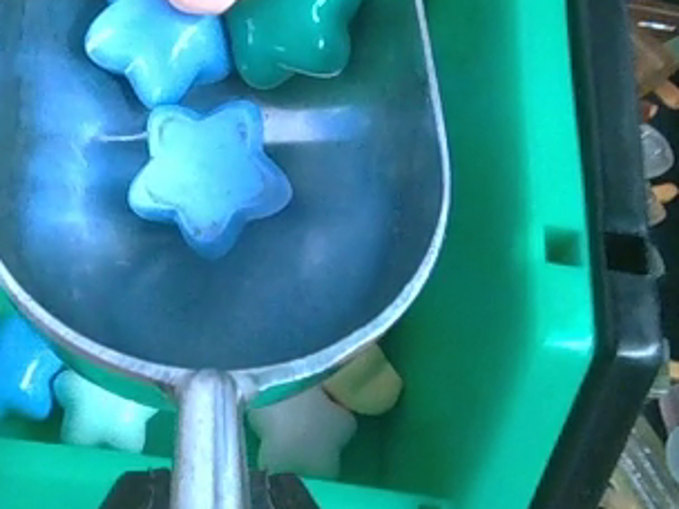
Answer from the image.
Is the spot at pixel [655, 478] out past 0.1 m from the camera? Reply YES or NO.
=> YES
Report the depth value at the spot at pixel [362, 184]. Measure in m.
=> 0.117 m
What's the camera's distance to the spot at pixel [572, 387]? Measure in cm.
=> 14.1 cm
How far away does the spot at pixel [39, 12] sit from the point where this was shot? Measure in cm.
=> 11.9 cm
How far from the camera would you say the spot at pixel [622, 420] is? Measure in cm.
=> 14.5 cm
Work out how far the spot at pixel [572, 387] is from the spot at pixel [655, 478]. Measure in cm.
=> 8.3 cm
